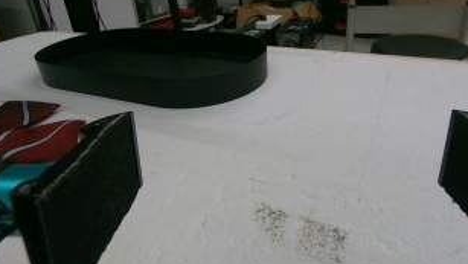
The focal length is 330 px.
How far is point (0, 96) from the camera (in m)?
0.362
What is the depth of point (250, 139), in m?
0.251
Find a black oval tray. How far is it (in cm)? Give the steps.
Location: (168, 69)
Edges: (37, 63), (265, 73)
Apparent size = sqrt((265 - 37)^2 + (73 - 63)^2) = 228 px
Real size ≈ 25.4 cm
Distance = focal length * real size / apparent size = 330 * 25.4 / 228 = 36.8 cm
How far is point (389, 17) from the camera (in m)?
1.763
